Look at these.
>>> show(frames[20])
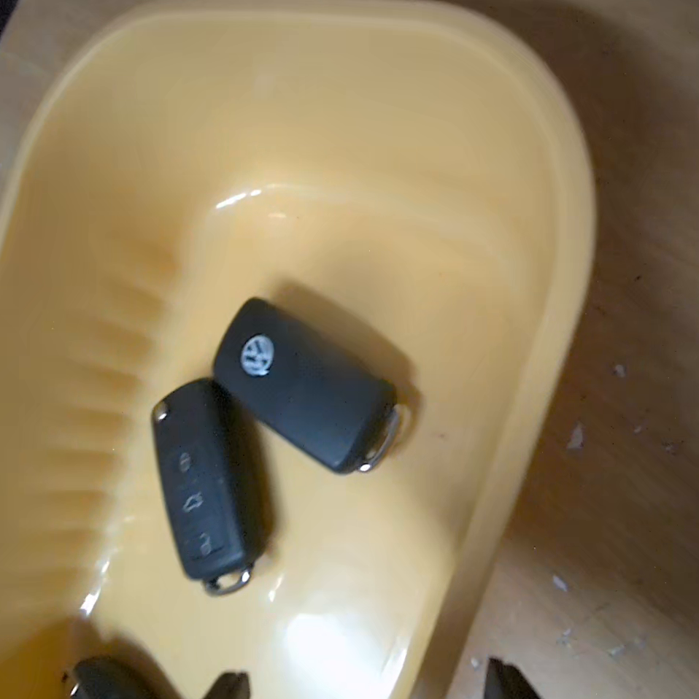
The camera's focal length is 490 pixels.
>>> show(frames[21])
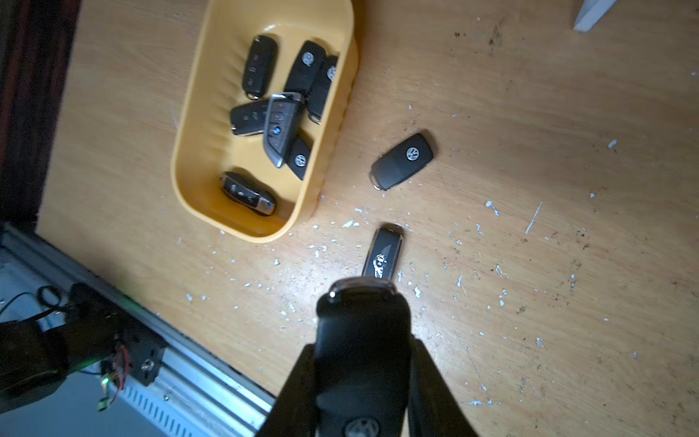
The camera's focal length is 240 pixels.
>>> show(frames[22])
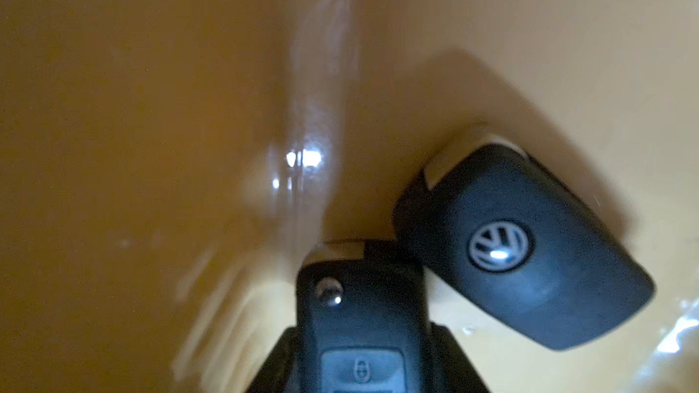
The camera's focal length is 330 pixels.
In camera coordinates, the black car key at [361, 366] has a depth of 7.8 cm.
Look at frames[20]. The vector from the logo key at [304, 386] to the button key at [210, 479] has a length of 4.5 cm.
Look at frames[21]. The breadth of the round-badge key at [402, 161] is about 3.4 cm.
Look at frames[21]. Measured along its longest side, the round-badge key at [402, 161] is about 6.8 cm.
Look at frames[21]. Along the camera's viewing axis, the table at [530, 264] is 24.0 cm out.
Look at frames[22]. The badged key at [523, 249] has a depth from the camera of 7.8 cm.
